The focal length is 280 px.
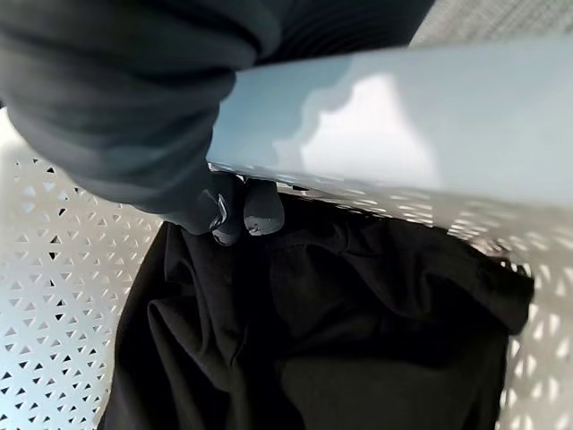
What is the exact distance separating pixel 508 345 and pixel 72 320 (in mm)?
241

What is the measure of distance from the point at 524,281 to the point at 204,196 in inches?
4.44

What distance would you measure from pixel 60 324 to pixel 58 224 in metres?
0.067

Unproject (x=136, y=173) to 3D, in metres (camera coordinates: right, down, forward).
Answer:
(-0.030, -0.012, 0.062)

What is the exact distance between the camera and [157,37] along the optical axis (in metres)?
0.044

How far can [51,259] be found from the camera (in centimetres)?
17.4

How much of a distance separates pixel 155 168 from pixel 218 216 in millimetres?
40

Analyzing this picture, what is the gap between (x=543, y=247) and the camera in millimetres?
76

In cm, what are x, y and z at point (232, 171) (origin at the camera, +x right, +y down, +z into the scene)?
(-1.3, -1.9, 9.2)

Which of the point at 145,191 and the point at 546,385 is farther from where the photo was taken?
the point at 546,385

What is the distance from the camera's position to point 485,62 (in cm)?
4.1

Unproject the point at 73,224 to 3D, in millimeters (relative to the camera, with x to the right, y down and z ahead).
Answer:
(-124, -3, 178)

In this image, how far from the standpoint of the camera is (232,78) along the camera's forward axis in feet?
0.190

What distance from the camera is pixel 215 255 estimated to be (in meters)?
0.122

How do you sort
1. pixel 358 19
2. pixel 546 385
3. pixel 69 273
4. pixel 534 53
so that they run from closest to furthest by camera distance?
1. pixel 534 53
2. pixel 358 19
3. pixel 546 385
4. pixel 69 273

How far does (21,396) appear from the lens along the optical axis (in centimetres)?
19.5

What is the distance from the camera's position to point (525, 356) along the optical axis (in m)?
0.107

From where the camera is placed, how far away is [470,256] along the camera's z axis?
108mm

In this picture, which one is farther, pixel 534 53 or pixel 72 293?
pixel 72 293

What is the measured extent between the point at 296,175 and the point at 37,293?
0.186m

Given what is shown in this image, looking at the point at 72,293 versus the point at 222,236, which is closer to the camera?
the point at 222,236

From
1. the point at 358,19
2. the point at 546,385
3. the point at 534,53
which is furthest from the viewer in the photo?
the point at 546,385
